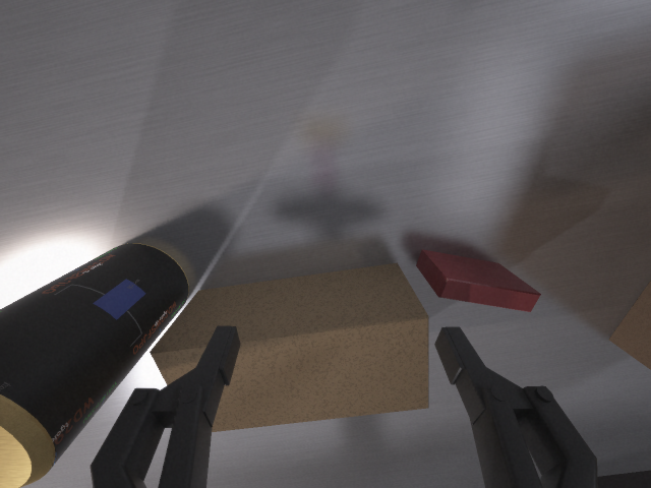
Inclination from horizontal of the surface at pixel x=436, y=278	90°
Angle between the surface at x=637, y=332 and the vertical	0°
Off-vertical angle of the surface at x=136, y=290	0°
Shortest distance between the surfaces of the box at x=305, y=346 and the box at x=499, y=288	1.4 centimetres
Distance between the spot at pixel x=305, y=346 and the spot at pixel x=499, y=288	12.3 centimetres
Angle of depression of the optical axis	68°
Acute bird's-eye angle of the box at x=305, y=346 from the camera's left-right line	9°
